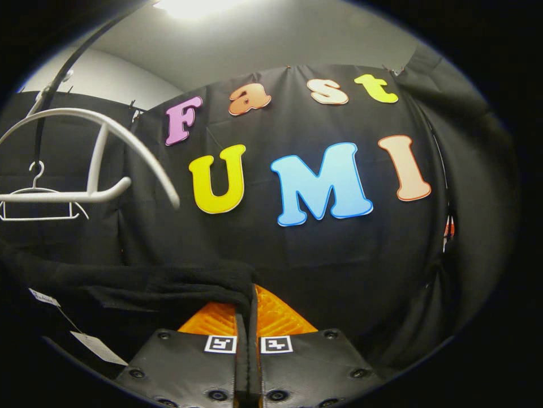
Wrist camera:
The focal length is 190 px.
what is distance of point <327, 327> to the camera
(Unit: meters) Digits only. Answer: 0.514
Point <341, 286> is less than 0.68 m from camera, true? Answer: Yep.
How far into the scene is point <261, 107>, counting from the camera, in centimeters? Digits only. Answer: 75.2
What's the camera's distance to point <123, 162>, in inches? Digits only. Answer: 33.6
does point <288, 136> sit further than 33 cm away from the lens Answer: Yep.
